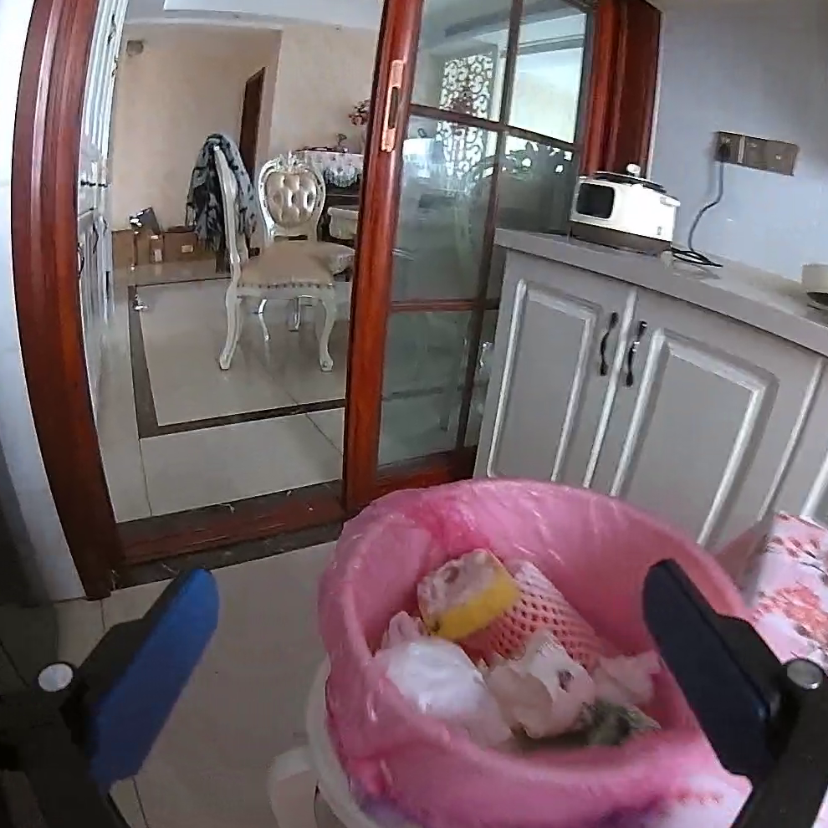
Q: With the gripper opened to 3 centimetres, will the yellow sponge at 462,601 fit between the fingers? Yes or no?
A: No
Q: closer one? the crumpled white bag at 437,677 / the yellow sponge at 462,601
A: When the crumpled white bag at 437,677 and the yellow sponge at 462,601 are compared by distance to the camera, the closer is the crumpled white bag.
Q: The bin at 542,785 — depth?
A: The estimated depth of the bin at 542,785 from the camera is 16.7 centimetres.
